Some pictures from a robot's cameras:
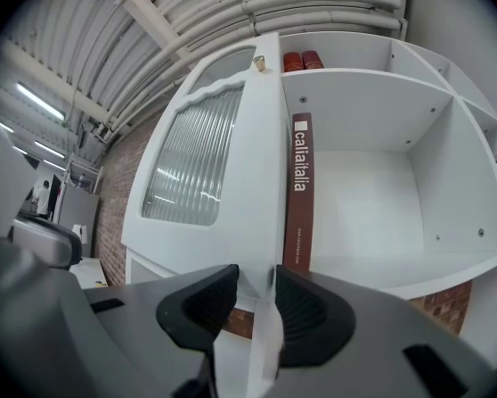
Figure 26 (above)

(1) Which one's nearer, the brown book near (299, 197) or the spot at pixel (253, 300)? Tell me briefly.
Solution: The nearer one is the spot at pixel (253, 300).
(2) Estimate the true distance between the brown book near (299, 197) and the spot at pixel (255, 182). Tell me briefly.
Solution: That's roughly 0.061 m.
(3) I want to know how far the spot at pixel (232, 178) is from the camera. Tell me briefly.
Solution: Approximately 0.140 m.
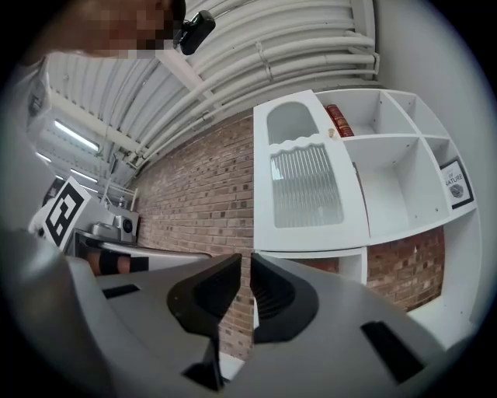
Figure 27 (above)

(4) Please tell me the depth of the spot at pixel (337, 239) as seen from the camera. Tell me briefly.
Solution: 0.237 m or so.
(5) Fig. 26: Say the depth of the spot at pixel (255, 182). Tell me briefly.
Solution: Approximately 0.132 m.
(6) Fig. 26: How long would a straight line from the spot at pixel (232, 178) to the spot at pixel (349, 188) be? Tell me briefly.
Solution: That's roughly 0.329 m.
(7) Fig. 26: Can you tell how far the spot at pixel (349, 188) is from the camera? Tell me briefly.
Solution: It's about 0.303 m away.
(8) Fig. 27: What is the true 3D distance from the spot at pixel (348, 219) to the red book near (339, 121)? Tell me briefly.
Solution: Somewhere around 0.430 m.
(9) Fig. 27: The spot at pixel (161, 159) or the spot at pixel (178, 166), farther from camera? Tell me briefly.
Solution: I'd go with the spot at pixel (161, 159).
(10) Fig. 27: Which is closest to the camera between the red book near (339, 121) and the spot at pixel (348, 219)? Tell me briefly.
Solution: The closer one is the spot at pixel (348, 219).
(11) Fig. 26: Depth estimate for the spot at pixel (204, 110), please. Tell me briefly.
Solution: Its depth is about 0.211 m.
